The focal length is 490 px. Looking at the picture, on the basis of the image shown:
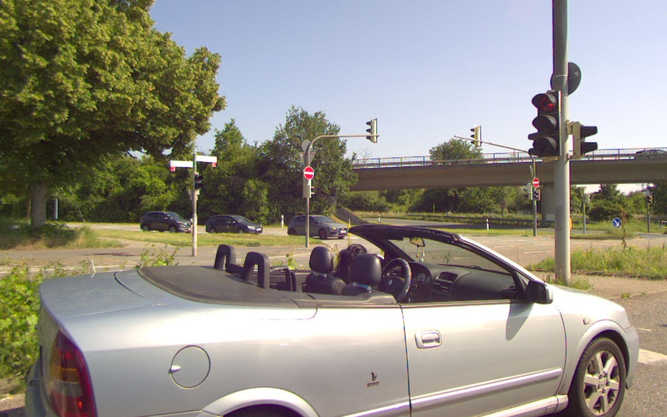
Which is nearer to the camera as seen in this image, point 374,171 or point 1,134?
point 1,134

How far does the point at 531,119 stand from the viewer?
8.73 m

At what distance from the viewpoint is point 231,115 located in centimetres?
5471

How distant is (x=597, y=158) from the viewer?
168 ft

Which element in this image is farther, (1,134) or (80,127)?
(1,134)

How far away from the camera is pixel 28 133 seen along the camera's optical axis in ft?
54.5

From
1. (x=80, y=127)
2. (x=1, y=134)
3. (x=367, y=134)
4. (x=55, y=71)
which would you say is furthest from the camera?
(x=367, y=134)

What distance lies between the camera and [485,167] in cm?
5586

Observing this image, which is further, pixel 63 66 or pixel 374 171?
pixel 374 171

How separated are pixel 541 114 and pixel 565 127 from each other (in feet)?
1.64

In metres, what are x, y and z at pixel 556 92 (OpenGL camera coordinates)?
(3.99, 1.99, -8.81)

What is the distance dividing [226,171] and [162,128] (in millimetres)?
30668

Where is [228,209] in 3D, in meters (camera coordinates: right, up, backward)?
(-10.73, -0.09, -49.52)

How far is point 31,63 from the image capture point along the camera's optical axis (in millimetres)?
16208

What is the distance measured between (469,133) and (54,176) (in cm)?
2260

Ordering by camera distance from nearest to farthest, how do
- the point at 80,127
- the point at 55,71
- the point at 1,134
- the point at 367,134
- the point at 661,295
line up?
the point at 661,295
the point at 55,71
the point at 80,127
the point at 1,134
the point at 367,134

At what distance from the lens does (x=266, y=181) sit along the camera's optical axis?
50.4m

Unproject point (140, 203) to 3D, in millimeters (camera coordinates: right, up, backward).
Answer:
(-21792, 609, -54618)

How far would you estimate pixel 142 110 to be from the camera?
19234mm

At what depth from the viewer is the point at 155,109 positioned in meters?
19.4

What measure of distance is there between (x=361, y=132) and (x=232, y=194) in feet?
88.2

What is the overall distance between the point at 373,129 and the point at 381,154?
29.7 m

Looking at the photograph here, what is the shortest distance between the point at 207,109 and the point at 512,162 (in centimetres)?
4084
